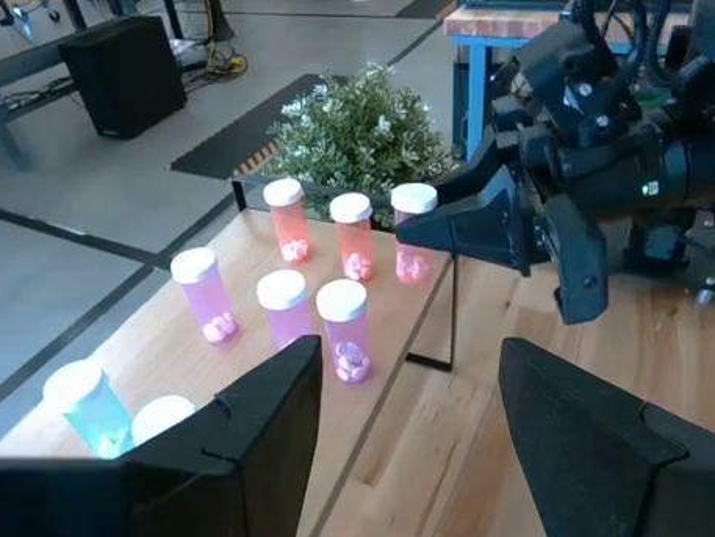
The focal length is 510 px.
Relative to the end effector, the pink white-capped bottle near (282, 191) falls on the left.
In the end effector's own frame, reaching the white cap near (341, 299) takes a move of 2.8 cm to the left, 5.0 cm down and 15.2 cm forward.
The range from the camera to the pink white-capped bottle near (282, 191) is 36.4 cm.
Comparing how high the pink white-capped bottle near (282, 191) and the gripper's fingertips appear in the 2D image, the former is higher.
